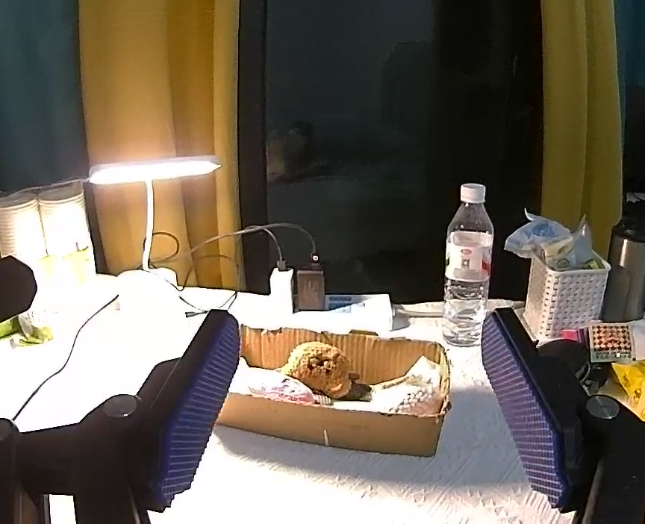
Q1. What's the camera's distance to the spot at [504, 93] in centimetres? Reply in plain English.
A1. Relative to the camera, the spot at [504, 93] sits at a depth of 110.9 centimetres.

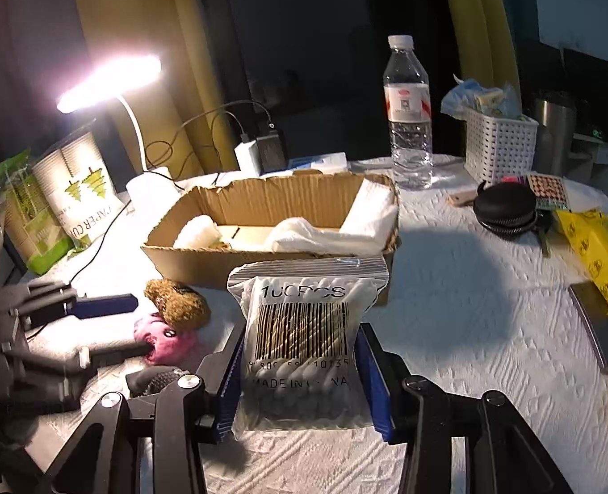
Q2. What's the camera's distance to the spot at [286, 168] in centimetres? Reply in plain English.
A2. Relative to the camera, the spot at [286, 168] sits at a depth of 44.4 centimetres.

